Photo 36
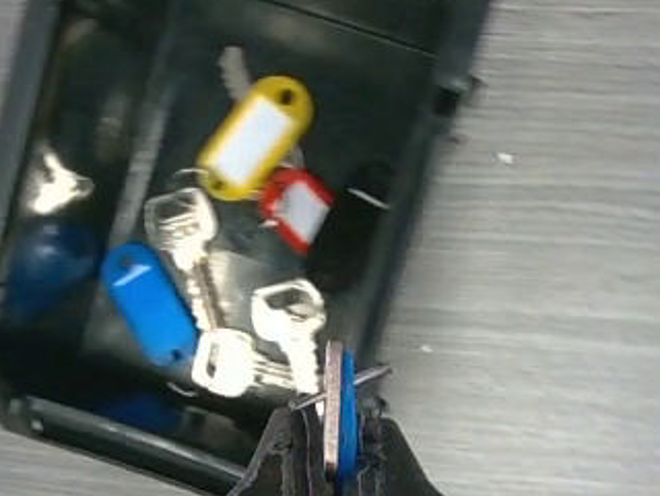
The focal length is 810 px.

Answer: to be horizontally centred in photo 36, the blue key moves right.
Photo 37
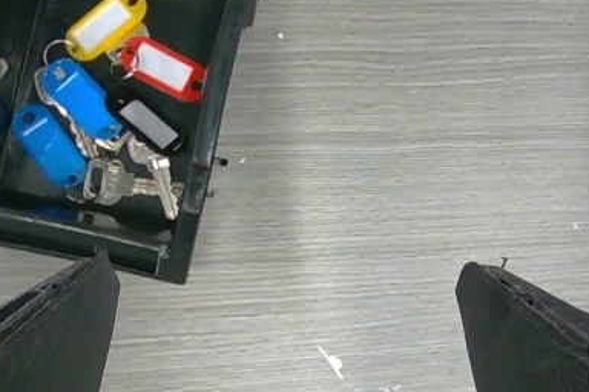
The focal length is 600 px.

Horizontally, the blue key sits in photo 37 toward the left.
